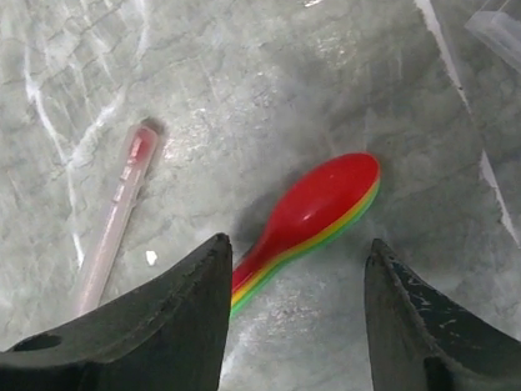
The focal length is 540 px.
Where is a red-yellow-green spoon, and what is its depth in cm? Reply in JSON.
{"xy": [327, 199], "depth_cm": 14.0}
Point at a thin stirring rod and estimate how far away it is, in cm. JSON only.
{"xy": [144, 138], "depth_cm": 14.8}
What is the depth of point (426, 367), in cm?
6.6
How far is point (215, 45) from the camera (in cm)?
14.1
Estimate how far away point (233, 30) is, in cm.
13.9
